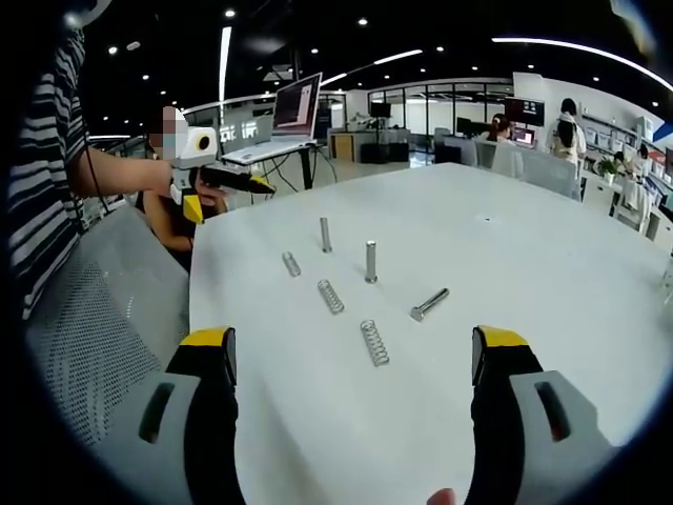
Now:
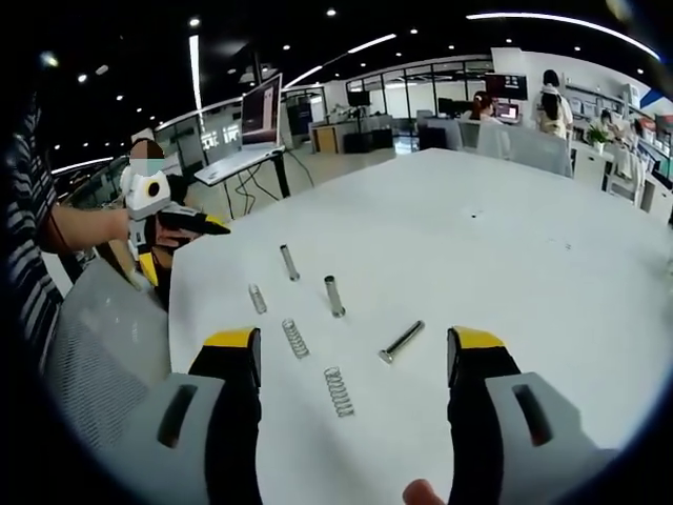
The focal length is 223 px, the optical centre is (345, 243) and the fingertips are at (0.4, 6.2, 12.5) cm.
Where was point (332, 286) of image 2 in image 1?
[372, 252]
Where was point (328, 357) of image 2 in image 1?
[362, 314]
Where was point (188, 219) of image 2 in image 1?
[232, 177]
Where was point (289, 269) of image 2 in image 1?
[324, 241]
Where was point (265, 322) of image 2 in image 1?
[298, 284]
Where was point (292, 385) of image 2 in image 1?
[330, 335]
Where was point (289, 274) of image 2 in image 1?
[322, 245]
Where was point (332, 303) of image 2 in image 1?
[368, 269]
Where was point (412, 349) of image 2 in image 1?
[438, 311]
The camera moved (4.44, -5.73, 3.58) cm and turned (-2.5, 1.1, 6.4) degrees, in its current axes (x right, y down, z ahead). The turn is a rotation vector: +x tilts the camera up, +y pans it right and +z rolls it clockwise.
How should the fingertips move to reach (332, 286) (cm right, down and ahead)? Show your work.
Match in image 1: (372, 252)
Lens distortion: small
Without the rotation = (372, 252) rotated by (2.5, -1.1, -6.4) degrees = (368, 239)
Disparity in y = 239 - 286 = -47 px
Pixels from centre = 239 - 243 = -4 px
Depth = (focal length * move down - pixels from centre * move ahead) / disparity = (223 * (-5.73) - (-4) * 3.58) / (-47) = (-1277.79 - (-14.32)) / (-47) = -1263.47 / (-47) = 26.9 cm
Right of the camera = (x - centre x) * depth / focal length = (332 - 345) * 26.9 / 223 = -1.6 cm
Down from the camera = (y - centre y) * depth / focal length = (286 - 243) * 26.9 / 223 = 5.2 cm
Offset = (right, down, depth) - fingertips = (-1.6, 5.2, 26.9) - (0.4, 6.2, 12.5) = (-2.0, -1.0, 14.4) cm
Between the fingers? no
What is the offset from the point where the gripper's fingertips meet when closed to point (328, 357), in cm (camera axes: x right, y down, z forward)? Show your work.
Match in image 1: (362, 314)
Lens distortion: too large to triangulate
Estimated depth ~ 22.6 cm
Right of the camera ~ -1.9 cm
Down from the camera ~ 12.8 cm
Offset = (right, down, depth) - fingertips = (-1.9, 12.8, 22.6) - (0.4, 6.2, 12.5) = (-2.3, 6.6, 10.1) cm
Between the fingers? no
